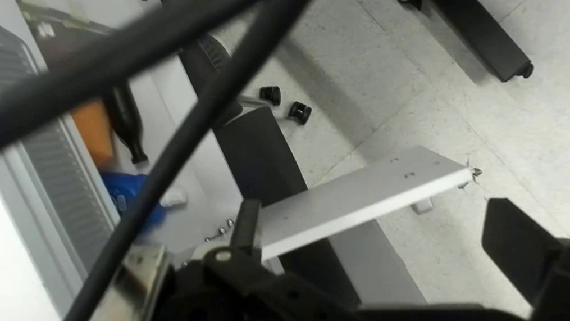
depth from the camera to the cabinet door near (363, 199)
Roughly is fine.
31 cm

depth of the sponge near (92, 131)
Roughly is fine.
42 cm

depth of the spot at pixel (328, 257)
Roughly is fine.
48 cm

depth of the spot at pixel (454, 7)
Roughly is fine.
93 cm

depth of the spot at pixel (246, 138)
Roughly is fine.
65 cm

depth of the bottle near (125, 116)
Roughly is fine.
45 cm

